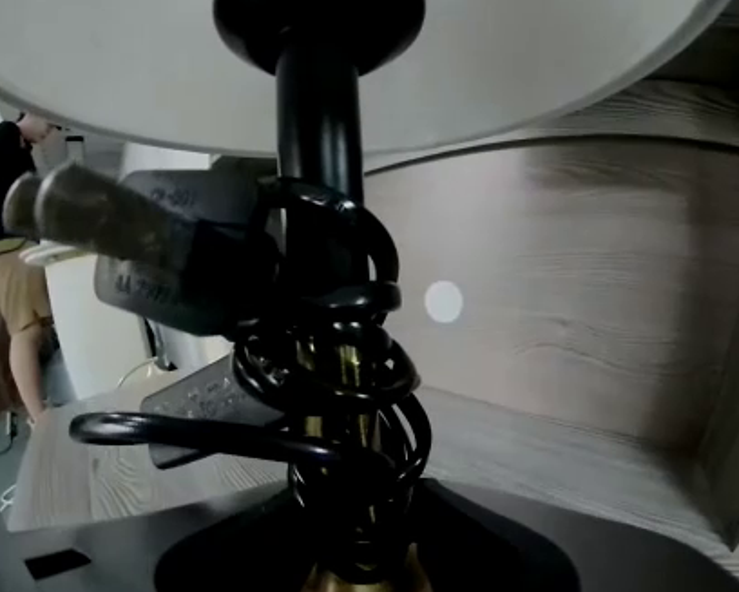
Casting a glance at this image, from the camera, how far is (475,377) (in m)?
0.300

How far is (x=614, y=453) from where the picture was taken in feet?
0.550

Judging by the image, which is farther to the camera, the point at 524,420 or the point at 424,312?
the point at 424,312

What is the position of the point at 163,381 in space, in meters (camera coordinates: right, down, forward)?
(-0.344, 0.129, 0.379)

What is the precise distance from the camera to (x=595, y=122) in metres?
0.187

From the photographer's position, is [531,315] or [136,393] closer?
[531,315]

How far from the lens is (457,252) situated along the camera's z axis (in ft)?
0.996

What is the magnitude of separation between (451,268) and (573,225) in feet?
0.444

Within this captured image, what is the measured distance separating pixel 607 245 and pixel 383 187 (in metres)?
0.266

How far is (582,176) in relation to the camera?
0.210 m

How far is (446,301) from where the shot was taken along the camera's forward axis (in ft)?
1.044

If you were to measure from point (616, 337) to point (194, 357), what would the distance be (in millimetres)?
1366

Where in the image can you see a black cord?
[339, 393]

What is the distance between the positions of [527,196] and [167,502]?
0.415m

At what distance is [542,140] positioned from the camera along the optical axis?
229 millimetres

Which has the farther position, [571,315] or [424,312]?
[424,312]

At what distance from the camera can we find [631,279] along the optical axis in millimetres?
189

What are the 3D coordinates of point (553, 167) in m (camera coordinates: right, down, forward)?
(0.173, -0.130, 0.227)
